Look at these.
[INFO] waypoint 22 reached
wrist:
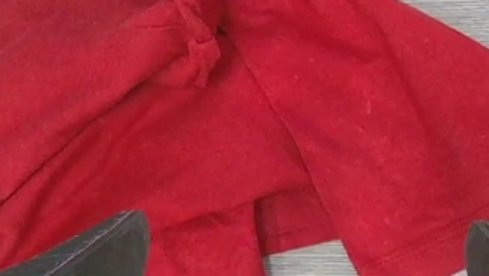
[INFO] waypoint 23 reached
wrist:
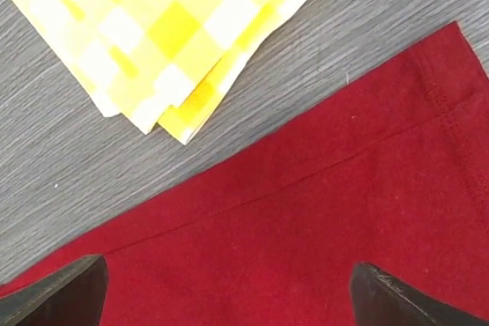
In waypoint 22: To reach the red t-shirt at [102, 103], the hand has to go left.
